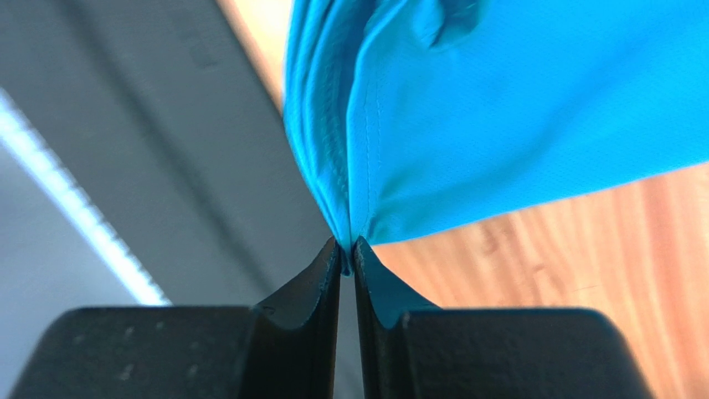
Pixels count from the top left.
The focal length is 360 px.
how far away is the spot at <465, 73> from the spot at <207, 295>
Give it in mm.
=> Estimated: 170 millimetres.
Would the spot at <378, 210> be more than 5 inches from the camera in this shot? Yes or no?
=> yes
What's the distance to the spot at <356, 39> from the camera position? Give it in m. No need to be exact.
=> The spot at <356, 39> sits about 0.13 metres away.
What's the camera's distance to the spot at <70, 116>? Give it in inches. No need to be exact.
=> It's roughly 7 inches from the lens.
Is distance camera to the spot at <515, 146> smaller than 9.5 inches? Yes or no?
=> yes
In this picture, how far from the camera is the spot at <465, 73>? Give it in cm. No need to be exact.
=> That's 14 centimetres.
